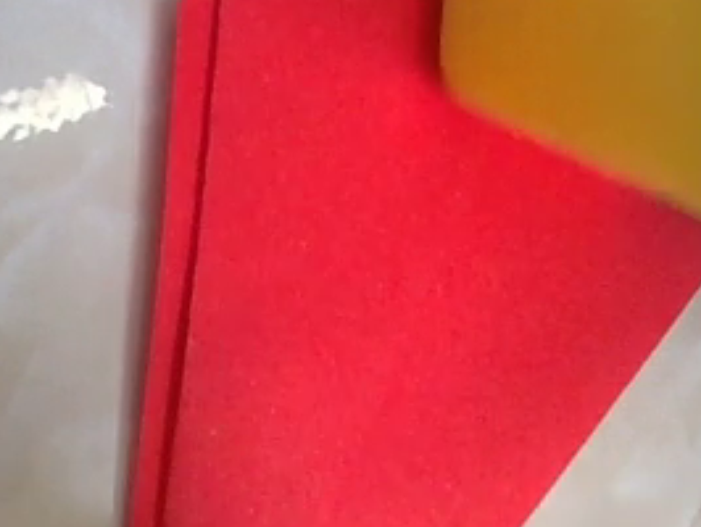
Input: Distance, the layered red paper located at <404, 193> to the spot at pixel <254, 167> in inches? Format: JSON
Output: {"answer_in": 0.7}
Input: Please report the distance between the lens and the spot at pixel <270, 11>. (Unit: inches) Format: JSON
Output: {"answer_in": 3.6}
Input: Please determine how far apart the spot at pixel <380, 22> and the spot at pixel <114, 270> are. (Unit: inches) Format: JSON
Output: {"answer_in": 1.4}
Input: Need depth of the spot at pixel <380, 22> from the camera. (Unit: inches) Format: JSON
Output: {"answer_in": 3.9}
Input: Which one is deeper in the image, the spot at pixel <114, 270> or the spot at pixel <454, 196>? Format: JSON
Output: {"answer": "spot at pixel <454, 196>"}
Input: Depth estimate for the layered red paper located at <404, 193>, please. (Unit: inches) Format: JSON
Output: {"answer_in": 4.1}
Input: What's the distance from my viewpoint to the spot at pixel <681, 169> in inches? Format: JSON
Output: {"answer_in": 3.1}
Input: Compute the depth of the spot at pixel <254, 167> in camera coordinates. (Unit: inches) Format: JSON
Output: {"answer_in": 3.6}
